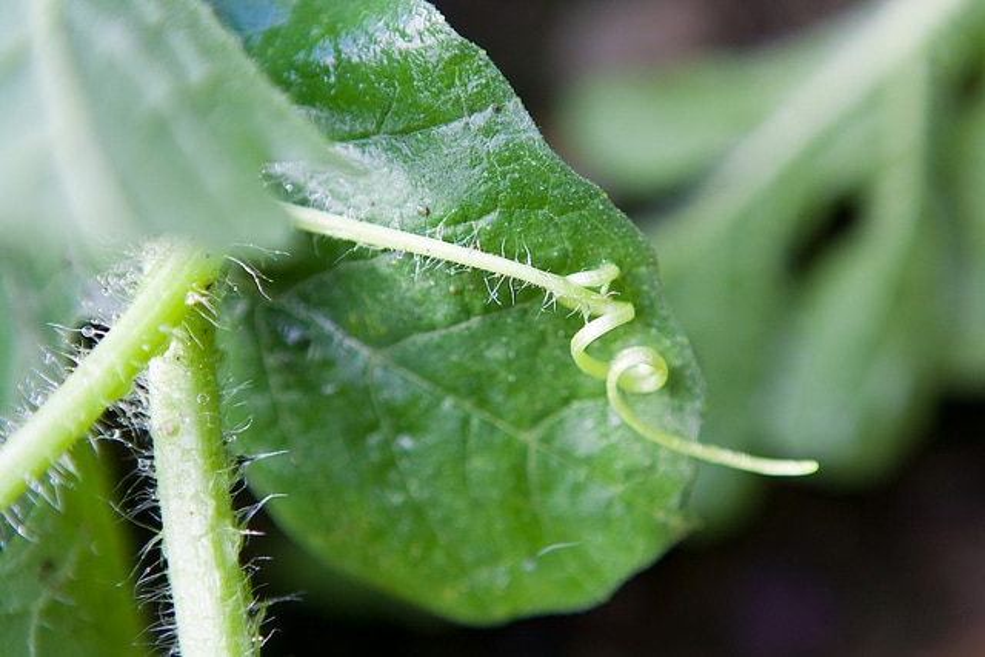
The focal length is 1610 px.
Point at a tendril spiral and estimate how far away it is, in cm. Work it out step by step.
Location: (571, 297)
Endpoints: (285, 205), (811, 473)
Apparent span = √((811 − 285)² + (473 − 205)²) = 590 px
Real span ≈ 4.5 cm
Depth = focal length × real span / apparent span = 1610 × 4.5 / 590 = 12.3 cm
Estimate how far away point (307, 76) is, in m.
0.122
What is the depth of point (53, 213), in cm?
10.1
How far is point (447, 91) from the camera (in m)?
0.120
